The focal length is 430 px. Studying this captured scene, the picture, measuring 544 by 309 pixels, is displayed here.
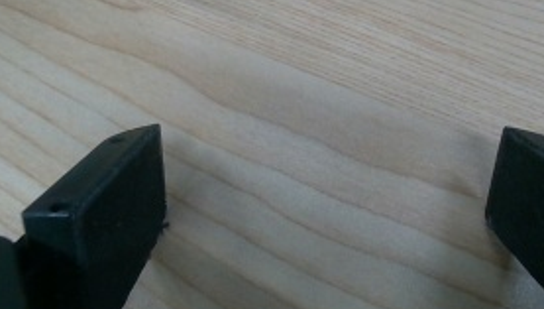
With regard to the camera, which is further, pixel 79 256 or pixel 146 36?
pixel 146 36

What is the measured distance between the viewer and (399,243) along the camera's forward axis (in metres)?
0.100

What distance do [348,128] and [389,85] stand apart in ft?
0.061

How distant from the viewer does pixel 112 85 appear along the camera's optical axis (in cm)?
12.0

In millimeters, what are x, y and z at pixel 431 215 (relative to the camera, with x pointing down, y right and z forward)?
(15, 38, 102)

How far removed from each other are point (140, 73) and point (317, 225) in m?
0.066

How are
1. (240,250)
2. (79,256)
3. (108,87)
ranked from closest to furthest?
(79,256) < (240,250) < (108,87)

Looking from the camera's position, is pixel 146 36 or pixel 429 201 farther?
pixel 146 36

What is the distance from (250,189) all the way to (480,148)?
0.060 metres

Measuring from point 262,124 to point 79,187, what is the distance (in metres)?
0.056

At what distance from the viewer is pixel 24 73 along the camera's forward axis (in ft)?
0.404

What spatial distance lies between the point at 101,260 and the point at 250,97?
63mm

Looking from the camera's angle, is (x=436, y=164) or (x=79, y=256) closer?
(x=79, y=256)

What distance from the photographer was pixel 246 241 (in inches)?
3.98

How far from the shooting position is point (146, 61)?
12.4cm

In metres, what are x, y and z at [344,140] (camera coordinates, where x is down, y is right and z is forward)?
(-0.004, 0.019, 0.111)

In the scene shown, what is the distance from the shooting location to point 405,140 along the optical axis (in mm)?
111

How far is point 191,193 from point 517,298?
7.8cm

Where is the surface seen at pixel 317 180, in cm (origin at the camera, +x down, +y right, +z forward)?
(0.6, 1.1, 10.7)

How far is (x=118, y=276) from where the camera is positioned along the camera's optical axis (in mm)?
73

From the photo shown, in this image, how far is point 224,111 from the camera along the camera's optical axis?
0.116 metres

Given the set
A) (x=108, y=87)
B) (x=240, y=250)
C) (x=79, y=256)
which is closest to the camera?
(x=79, y=256)

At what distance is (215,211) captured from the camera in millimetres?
104
